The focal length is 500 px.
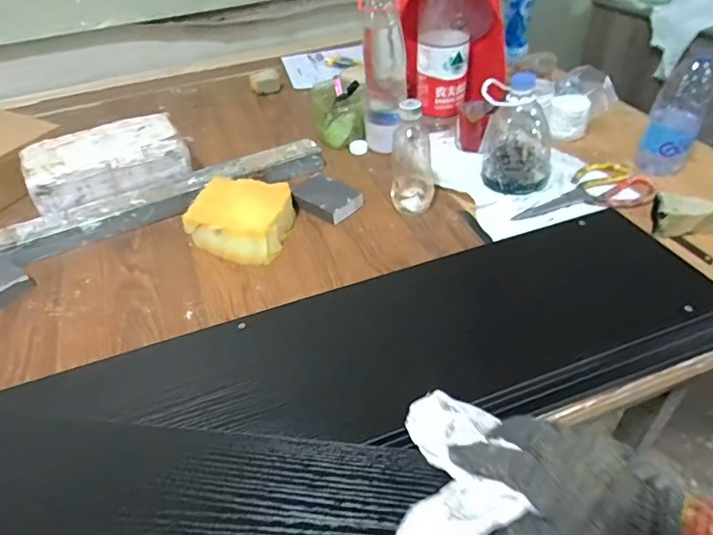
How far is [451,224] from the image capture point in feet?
2.444

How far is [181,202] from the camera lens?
2.618ft

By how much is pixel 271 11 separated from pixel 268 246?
0.988 meters

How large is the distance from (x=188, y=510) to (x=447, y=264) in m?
0.680

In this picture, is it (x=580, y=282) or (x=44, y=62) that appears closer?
(x=580, y=282)

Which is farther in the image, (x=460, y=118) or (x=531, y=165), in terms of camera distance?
(x=460, y=118)

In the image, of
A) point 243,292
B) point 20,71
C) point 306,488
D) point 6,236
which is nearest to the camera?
point 306,488

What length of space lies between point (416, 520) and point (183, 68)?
133.0 centimetres

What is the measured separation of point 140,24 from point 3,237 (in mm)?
819

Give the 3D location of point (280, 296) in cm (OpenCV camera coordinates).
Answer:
(-10.0, 3.8, 65.5)

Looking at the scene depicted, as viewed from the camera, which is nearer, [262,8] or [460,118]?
[460,118]

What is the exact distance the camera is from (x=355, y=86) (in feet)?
2.940

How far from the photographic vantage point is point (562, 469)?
33.7cm

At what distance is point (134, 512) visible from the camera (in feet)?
1.317

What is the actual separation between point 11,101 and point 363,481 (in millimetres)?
1275

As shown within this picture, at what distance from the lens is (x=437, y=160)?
958mm

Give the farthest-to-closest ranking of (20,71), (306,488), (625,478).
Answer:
(20,71) > (306,488) > (625,478)

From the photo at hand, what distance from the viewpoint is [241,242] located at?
69.7cm

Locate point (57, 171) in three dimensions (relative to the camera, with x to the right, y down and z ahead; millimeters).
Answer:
(-451, -145, 758)

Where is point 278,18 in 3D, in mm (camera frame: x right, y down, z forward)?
(-217, -688, 1385)

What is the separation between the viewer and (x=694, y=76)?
74.2 cm

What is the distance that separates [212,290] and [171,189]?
236 mm

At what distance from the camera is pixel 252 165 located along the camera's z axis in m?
0.840
